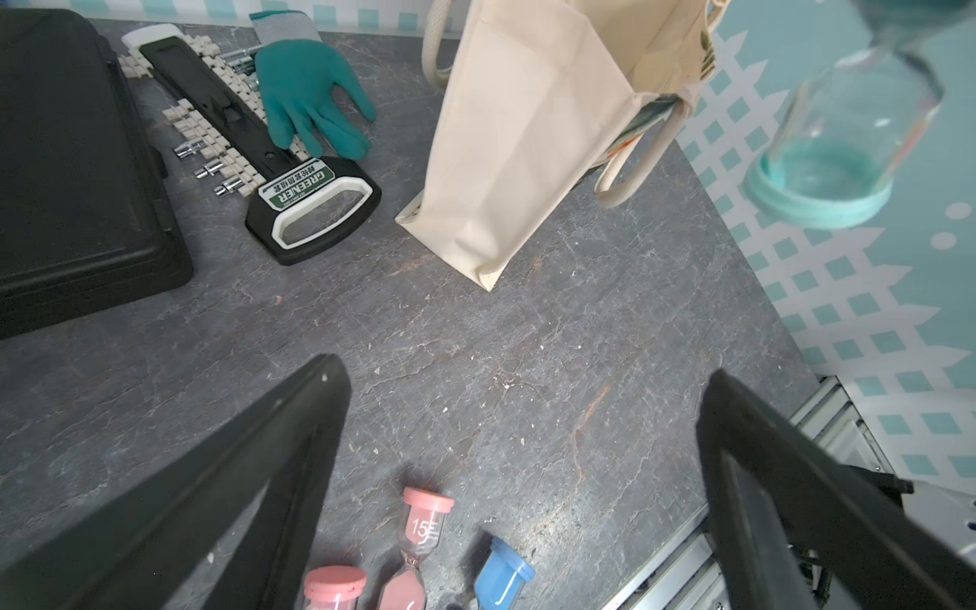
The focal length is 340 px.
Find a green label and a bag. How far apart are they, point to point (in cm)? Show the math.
Green label: pixel (310, 176), depth ≈ 34.5 cm
Bag: pixel (560, 68), depth ≈ 20.4 cm
Gap in the image plane ≈ 22.4 cm
Depth gap = 34.5 − 20.4 = 14.1 cm
Distance = √(gap in the image plane² + depth gap²) = √(22.4² + 14.1²) = 26.5 cm
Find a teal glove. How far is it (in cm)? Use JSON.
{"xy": [300, 66], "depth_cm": 37.4}
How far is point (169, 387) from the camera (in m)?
0.280
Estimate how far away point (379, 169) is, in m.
0.401
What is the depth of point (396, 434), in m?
0.333
